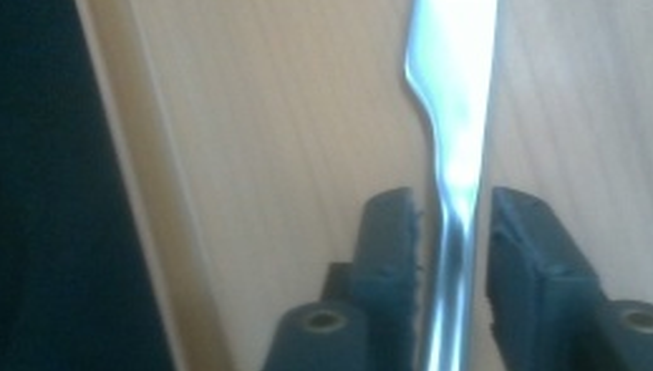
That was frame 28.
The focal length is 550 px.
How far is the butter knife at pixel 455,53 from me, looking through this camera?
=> approximately 12.3 cm
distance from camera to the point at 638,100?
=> approximately 12.9 cm
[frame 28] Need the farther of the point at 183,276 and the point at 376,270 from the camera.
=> the point at 183,276
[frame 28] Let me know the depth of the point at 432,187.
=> approximately 12.0 cm
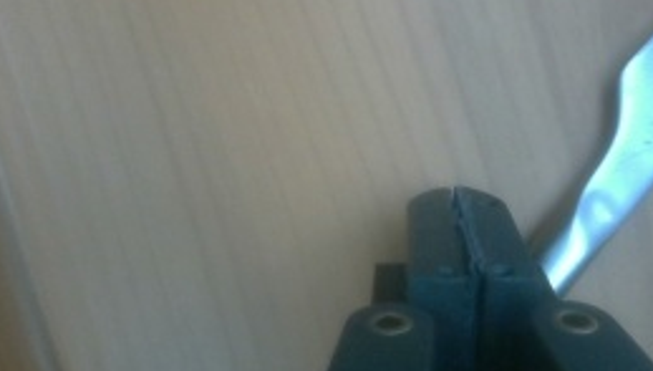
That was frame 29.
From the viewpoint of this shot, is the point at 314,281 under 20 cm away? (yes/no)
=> yes
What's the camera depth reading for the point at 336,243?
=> approximately 11.9 cm
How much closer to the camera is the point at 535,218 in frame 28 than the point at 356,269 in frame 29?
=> 3.0 cm
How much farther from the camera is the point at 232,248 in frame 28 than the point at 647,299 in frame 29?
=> 3.0 cm
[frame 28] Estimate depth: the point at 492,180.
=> approximately 12.5 cm
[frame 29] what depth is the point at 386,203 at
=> approximately 11.8 cm
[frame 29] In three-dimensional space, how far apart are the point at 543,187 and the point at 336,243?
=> approximately 4.7 cm
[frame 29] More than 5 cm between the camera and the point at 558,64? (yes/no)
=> yes
